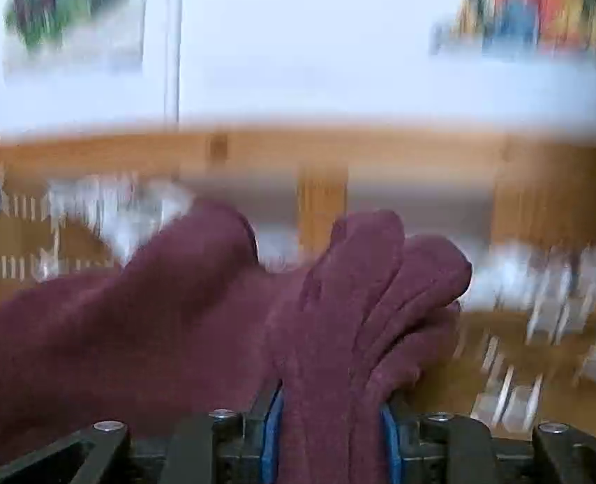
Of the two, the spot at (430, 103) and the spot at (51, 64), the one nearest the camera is the spot at (430, 103).
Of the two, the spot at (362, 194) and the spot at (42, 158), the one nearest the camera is the spot at (362, 194).
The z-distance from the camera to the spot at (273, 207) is 53.9 cm.
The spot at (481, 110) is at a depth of 50.5 cm.
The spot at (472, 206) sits 48.6 cm from the camera.
